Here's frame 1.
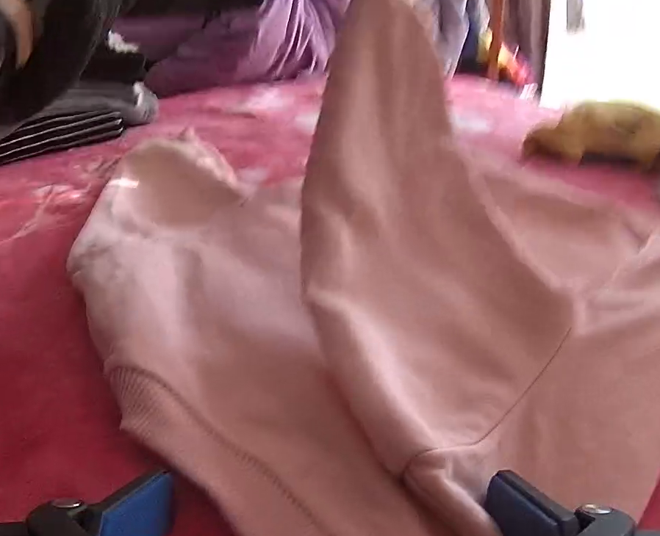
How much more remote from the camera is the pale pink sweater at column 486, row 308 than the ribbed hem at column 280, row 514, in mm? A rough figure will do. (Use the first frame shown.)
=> 79
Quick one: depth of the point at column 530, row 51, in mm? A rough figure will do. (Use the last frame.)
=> 1988
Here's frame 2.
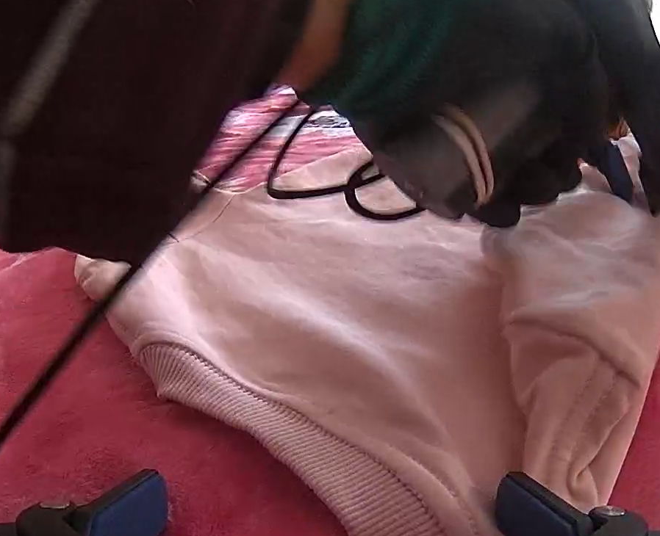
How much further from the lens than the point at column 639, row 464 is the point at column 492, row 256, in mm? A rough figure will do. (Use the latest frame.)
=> 100
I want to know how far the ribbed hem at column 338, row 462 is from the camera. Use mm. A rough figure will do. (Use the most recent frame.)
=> 151
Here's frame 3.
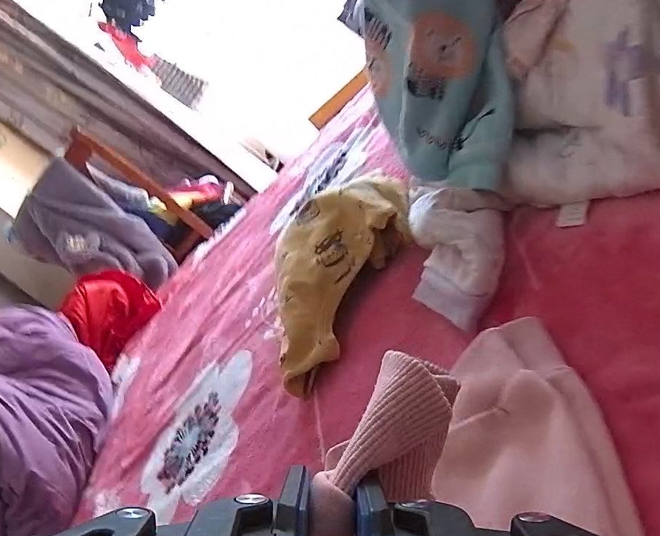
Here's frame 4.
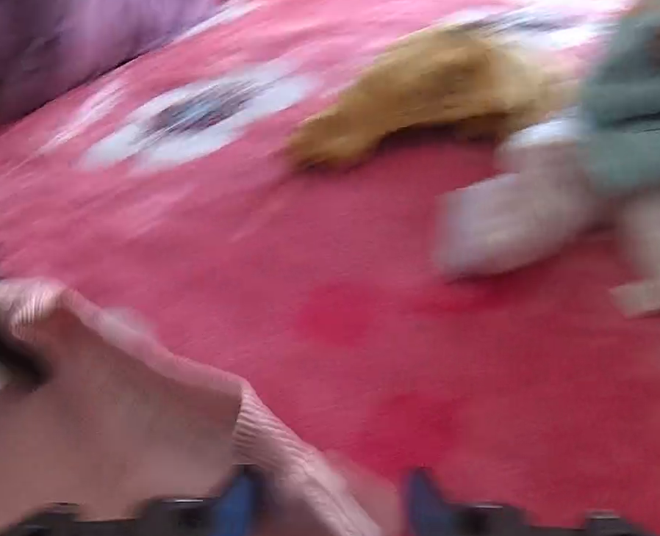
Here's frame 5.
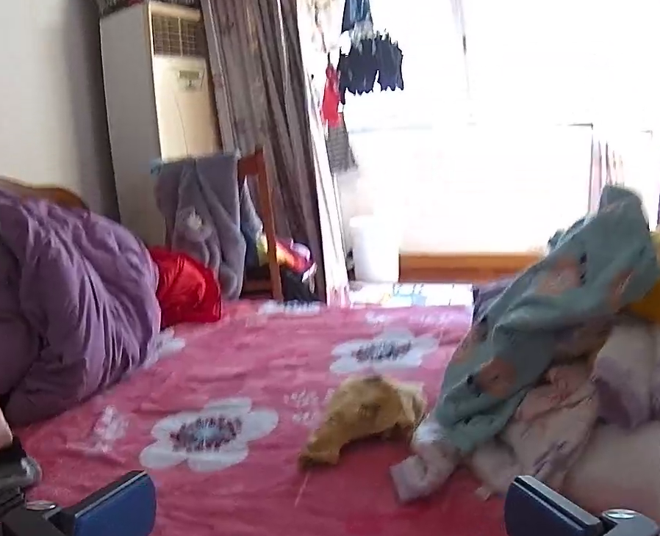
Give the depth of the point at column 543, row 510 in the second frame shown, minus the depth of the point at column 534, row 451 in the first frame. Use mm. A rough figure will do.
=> -66
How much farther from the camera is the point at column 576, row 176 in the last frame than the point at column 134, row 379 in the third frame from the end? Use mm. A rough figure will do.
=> 2430
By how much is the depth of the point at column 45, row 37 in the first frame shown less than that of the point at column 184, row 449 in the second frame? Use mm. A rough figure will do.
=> 35
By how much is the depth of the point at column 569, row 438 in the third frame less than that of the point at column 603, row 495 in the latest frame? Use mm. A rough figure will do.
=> 298
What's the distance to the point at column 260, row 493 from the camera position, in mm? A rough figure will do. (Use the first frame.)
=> 144
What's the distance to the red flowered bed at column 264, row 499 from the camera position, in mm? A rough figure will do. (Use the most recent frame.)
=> 662
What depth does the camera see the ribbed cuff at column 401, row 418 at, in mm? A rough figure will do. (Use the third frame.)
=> 120
